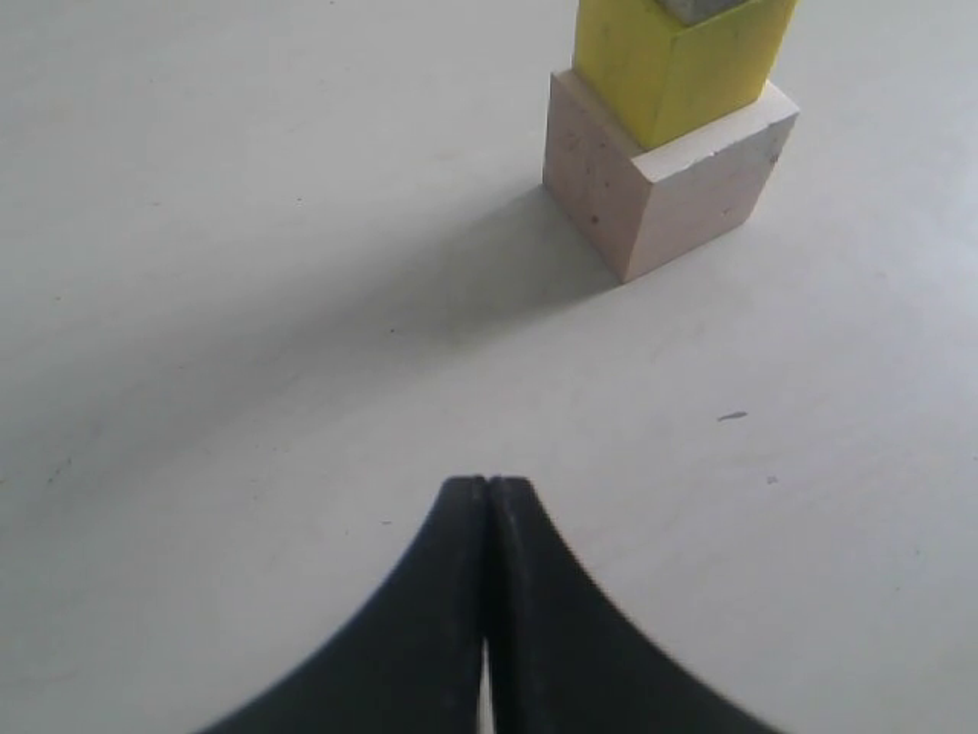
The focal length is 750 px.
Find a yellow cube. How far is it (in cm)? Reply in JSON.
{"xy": [670, 77], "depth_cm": 29.0}
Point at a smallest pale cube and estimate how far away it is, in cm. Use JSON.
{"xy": [647, 207], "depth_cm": 32.8}
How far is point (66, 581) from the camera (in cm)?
31.4
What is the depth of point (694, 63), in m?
0.290
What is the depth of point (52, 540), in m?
0.322
